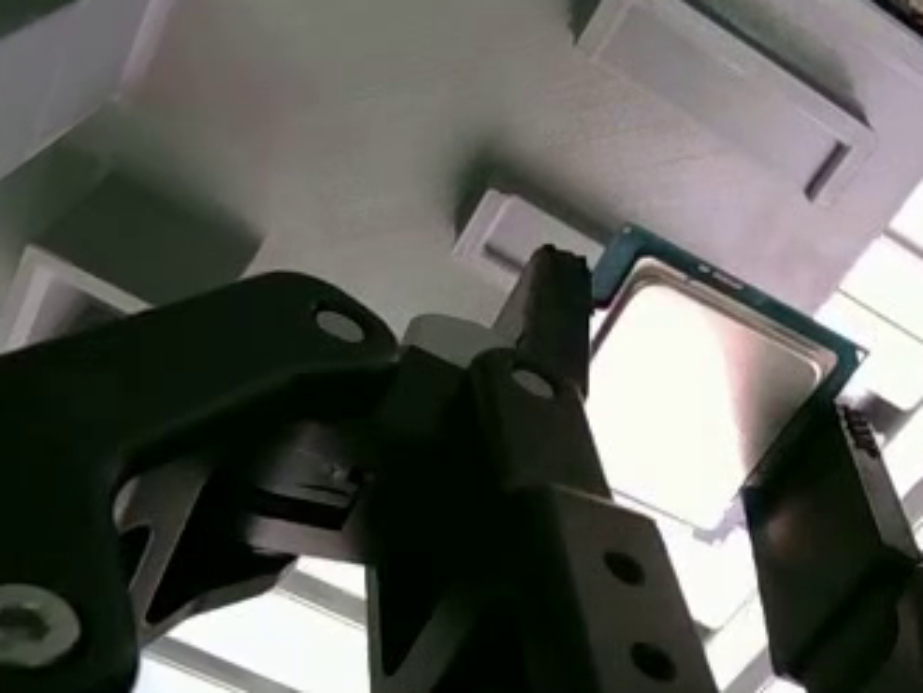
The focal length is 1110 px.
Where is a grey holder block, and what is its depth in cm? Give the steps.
Pixel: (646, 35)
Edge pixels: (599, 4), (855, 172)
Size in the image = sqrt((855 - 599)^2 + (172 - 4)^2) = 306 px
Actual size ≈ 5.7 cm
Distance = focal length * actual size / size in the image = 1110 * 5.7 / 306 = 20.7 cm
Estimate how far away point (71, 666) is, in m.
0.066
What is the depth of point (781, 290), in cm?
23.8
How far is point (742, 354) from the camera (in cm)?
14.6
